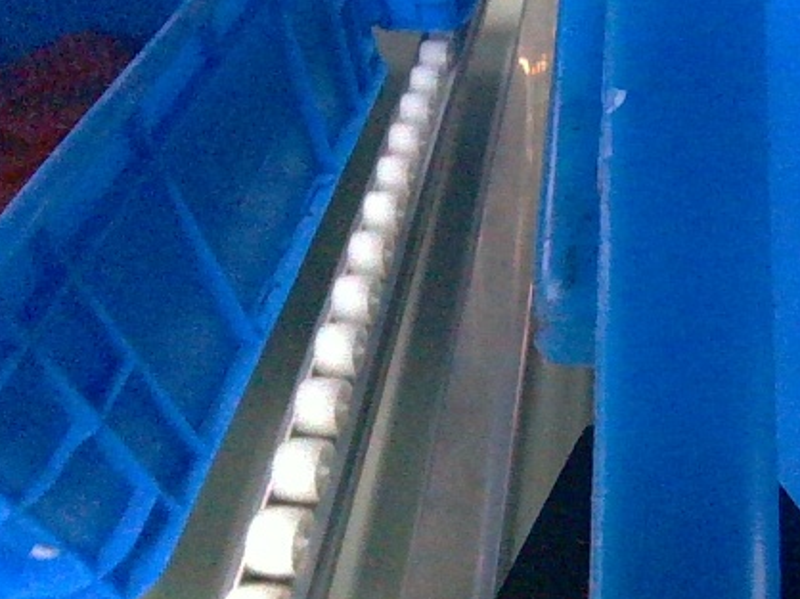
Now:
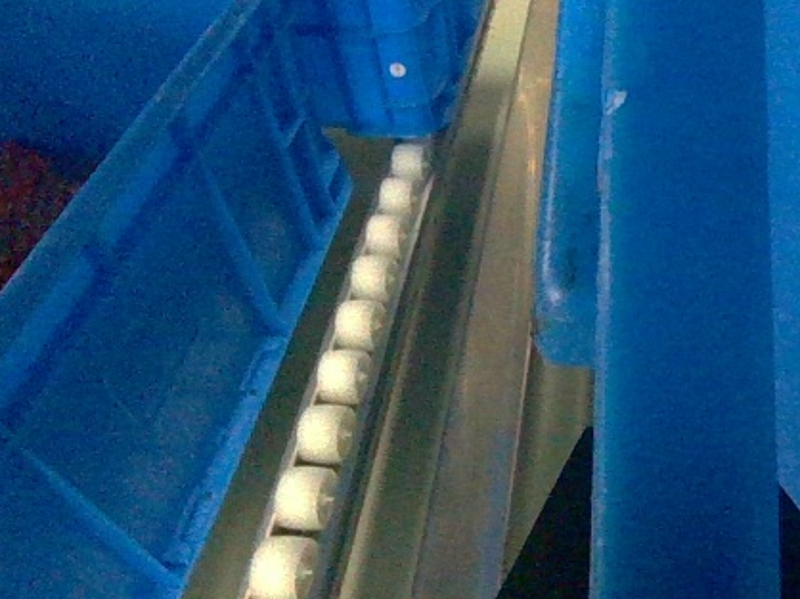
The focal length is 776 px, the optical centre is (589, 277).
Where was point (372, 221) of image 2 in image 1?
[404, 97]
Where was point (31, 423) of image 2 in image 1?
[159, 158]
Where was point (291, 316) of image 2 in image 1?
[339, 162]
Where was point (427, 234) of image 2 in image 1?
[451, 117]
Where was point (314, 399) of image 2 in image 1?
[359, 232]
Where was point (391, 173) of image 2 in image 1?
[419, 62]
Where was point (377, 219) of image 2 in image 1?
[409, 95]
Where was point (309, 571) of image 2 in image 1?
[361, 355]
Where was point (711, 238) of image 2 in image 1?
moved
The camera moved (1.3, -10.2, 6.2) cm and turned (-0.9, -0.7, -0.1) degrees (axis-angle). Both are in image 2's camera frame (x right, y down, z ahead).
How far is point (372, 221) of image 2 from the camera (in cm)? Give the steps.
Match in image 1: (404, 97)
Lens distortion: small
Without the rotation = (404, 97) rotated by (0.9, 0.7, 0.1) degrees = (414, 84)
Parallax in y = 84 - 221 = -137 px
Pixels from centre = 84 - 277 = -193 px
Depth = (focal length · move down - pixels from centre · move ahead) / parallax = (776 · (-10.2) - (-193) · 6.2) / (-137) = (-7915.2 - (-1196.6)) / (-137) = -6718.6 / (-137) = 49.0 cm
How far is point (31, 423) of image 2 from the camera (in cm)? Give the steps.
Match in image 1: (159, 158)
Lens distortion: small
Without the rotation = (159, 158) rotated by (0.9, 0.7, 0.1) degrees = (170, 146)
Parallax in y = 146 - 423 = -277 px
Pixels from centre = 146 - 277 = -131 px
Depth = (focal length · move down - pixels from centre · move ahead) / parallax = (776 · (-10.2) - (-131) · 6.2) / (-277) = (-7915.2 - (-812.2)) / (-277) = -7103 / (-277) = 25.6 cm
